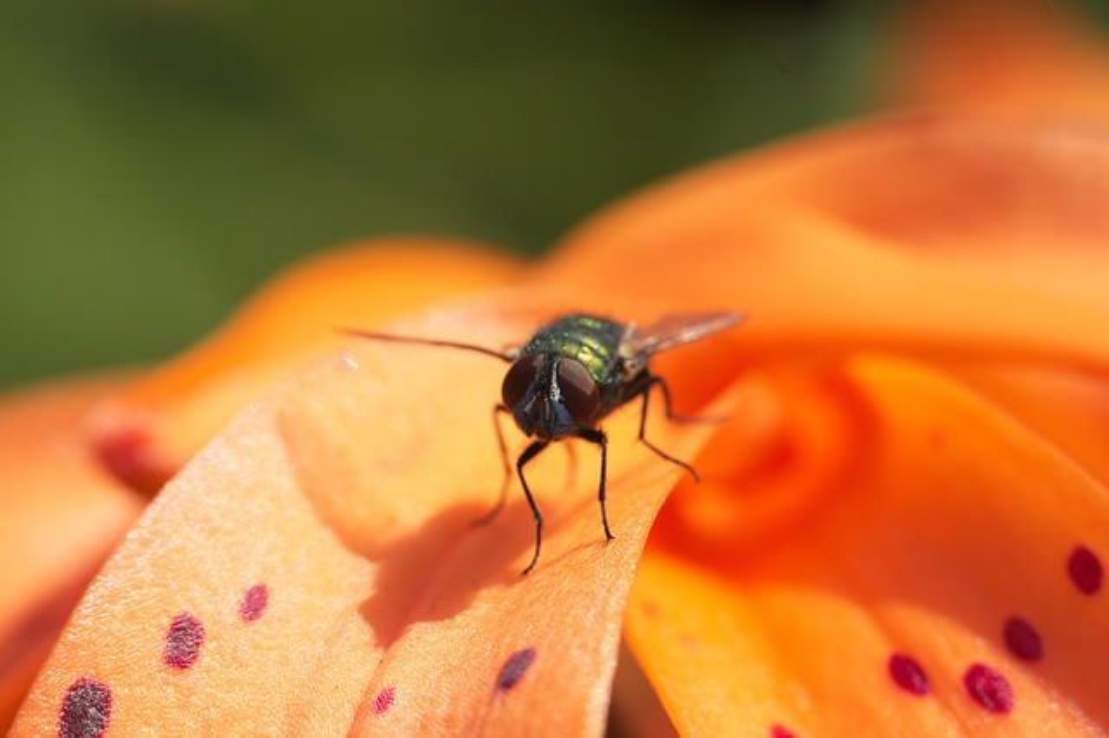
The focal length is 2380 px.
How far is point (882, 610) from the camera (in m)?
0.071
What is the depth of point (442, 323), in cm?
7.6
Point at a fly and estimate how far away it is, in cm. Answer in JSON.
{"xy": [579, 385], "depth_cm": 7.4}
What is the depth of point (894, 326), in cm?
7.3
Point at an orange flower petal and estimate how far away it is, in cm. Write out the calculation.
Position in the image: (368, 567)
Edges: (40, 676), (706, 432)
Apparent size = sqrt((706 - 40)^2 + (676 - 432)^2) = 709 px
True size: about 2.0 cm
Distance = focal length * true size / apparent size = 2380 * 2.0 / 709 = 6.7 cm
